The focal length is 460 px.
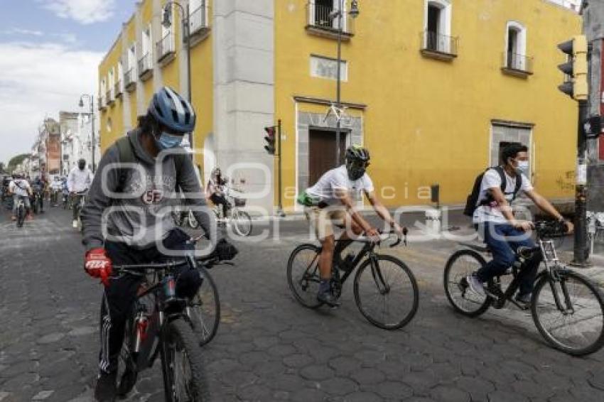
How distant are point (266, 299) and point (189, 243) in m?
2.80

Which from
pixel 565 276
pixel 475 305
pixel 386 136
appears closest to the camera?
pixel 565 276

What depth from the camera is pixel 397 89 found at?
19.1 m

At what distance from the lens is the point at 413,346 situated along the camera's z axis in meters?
4.16

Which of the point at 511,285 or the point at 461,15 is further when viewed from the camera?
the point at 461,15

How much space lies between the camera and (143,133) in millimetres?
2896

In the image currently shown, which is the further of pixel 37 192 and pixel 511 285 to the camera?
pixel 37 192

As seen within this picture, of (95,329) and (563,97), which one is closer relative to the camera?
(95,329)

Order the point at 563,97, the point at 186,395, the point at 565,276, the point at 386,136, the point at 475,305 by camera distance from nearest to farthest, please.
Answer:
the point at 186,395 → the point at 565,276 → the point at 475,305 → the point at 386,136 → the point at 563,97

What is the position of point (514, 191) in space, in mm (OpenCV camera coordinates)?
(2150, -97, 4711)

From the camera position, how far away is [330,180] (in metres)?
5.06

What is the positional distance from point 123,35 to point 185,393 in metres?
30.5

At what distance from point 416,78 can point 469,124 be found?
3.92m

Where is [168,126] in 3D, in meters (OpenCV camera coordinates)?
(-0.75, -0.42, 2.62)

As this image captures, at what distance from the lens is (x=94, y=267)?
2.43 meters

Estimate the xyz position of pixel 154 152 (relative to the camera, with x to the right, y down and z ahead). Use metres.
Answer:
(-0.93, -0.31, 2.92)

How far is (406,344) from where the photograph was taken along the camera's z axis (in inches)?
165

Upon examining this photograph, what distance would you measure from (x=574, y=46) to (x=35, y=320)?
25.8ft

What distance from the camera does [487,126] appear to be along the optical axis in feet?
73.3

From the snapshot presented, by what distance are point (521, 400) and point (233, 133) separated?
1356 cm

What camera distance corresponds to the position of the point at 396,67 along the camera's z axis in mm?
18953

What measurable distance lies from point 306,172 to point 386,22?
7045 millimetres

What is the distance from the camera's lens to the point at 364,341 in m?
4.27
